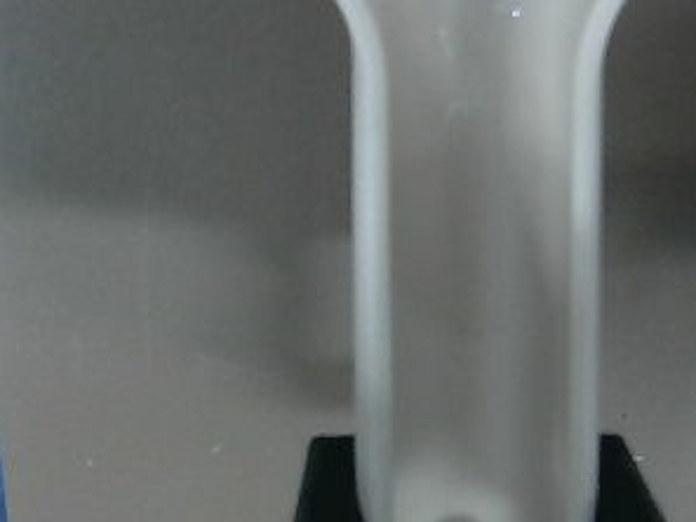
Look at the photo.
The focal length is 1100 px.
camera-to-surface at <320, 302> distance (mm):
221
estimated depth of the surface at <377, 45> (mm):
148
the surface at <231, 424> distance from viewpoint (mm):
232
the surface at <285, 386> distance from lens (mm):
229
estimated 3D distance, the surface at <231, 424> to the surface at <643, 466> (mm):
87
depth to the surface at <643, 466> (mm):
231
